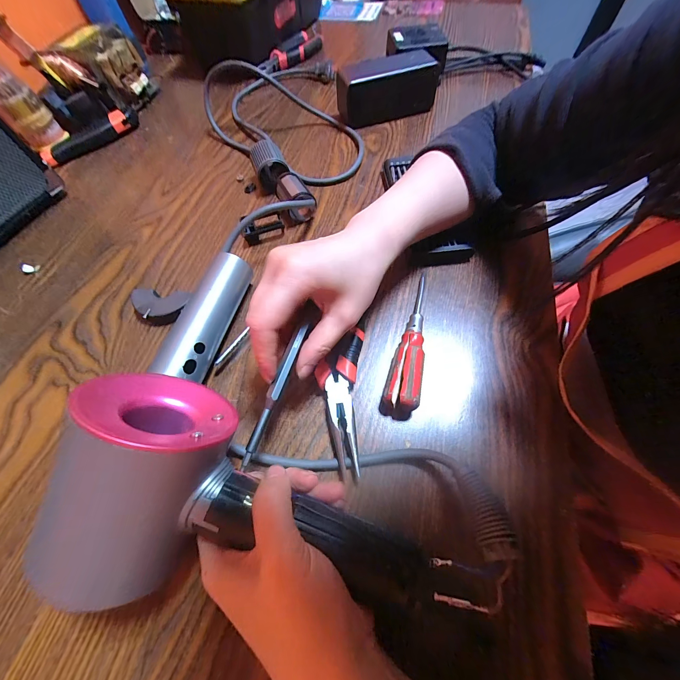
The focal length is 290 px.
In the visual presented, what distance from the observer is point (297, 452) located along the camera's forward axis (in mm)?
220

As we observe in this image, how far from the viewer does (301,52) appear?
0.51m

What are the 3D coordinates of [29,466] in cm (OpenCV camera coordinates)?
(-23.4, 9.6, 22.2)

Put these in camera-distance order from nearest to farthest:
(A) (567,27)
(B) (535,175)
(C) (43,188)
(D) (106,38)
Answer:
1. (B) (535,175)
2. (C) (43,188)
3. (D) (106,38)
4. (A) (567,27)

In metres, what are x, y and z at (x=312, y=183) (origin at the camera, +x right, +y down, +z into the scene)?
(-0.034, -0.193, 0.361)

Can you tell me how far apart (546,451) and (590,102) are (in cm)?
24.6

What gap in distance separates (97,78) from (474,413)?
62.5 cm

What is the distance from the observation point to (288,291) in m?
0.17

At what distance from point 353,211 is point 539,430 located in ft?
0.91

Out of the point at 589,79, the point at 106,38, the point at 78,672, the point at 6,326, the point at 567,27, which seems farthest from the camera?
the point at 567,27

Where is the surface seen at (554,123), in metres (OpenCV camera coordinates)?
(0.162, -0.163, 0.221)

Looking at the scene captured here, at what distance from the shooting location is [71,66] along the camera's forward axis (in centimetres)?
38.8

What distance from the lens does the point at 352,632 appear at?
0.432 feet

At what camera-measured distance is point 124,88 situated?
43.0 centimetres

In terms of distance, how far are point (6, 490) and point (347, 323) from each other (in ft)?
0.91

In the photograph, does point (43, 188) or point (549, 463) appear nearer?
point (549, 463)

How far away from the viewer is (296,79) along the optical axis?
0.47m

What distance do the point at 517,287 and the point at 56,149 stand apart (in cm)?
60.5

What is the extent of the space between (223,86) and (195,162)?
0.649 feet

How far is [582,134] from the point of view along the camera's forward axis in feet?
0.72

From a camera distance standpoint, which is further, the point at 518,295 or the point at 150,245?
the point at 150,245

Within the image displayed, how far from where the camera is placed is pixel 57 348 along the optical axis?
0.883ft

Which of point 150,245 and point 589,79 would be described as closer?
point 589,79
